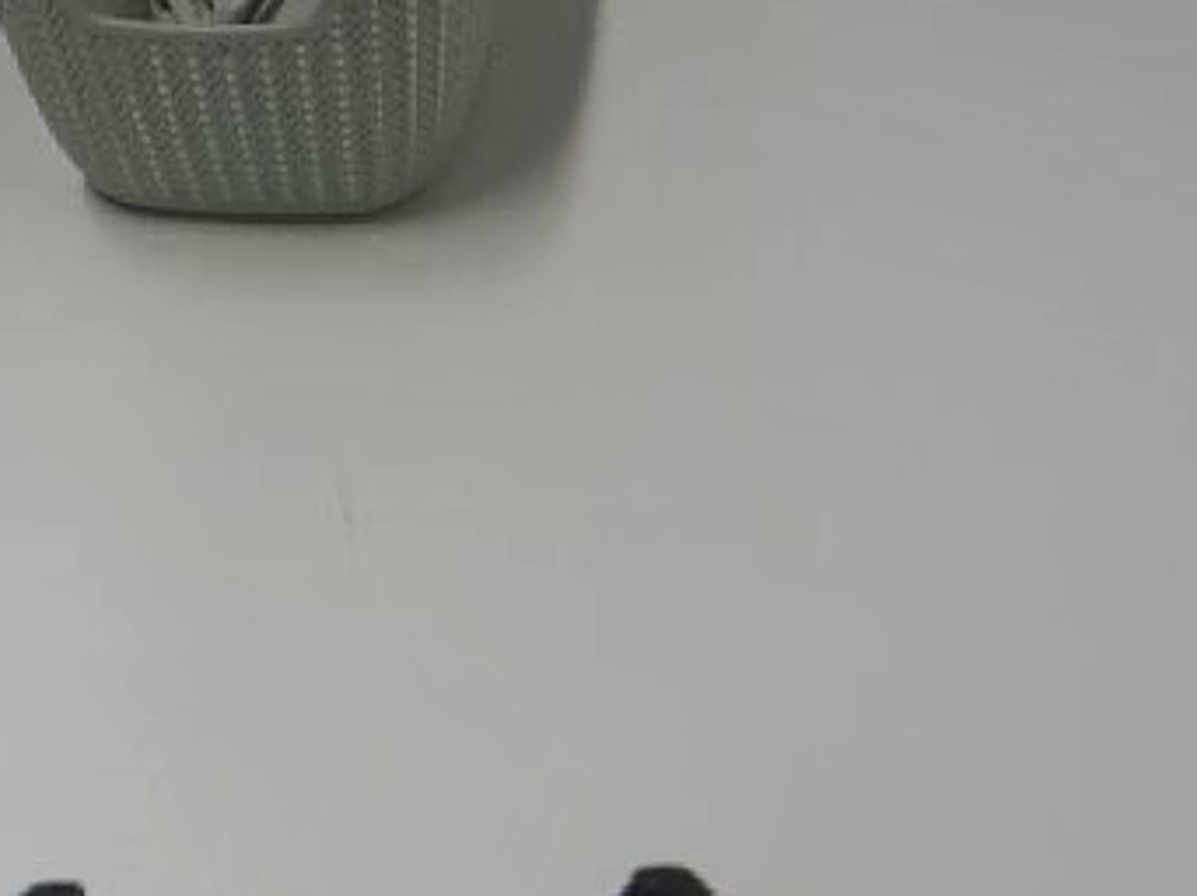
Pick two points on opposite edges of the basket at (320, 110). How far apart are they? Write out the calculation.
Real size: about 13.9 cm
Edge pixels: (12, 43), (488, 43)
Apparent size = 488 - 12 = 476 px
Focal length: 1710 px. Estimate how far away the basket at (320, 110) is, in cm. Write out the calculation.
Depth = focal length * real size / apparent size = 1710 * 13.9 / 476 = 49.9 cm
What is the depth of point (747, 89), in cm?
55.4
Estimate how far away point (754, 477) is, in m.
0.449
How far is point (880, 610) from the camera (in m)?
0.419
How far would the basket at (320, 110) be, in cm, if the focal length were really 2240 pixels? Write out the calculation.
Depth = focal length * real size / apparent size = 2240 * 13.9 / 476 = 65.4 cm
